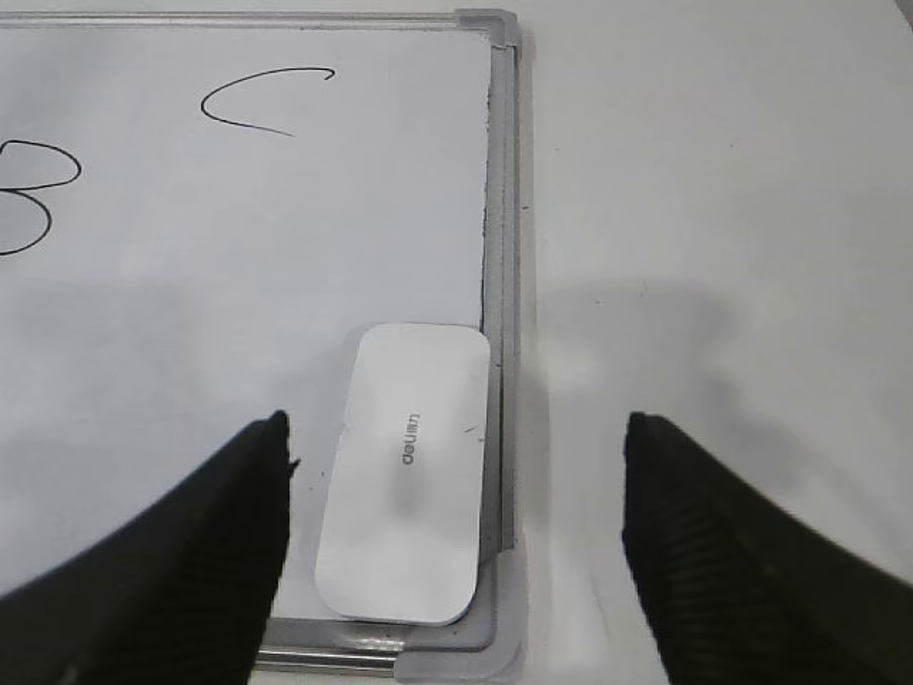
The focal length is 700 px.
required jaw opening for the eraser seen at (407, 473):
6cm
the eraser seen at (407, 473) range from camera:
29cm
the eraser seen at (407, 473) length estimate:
13cm
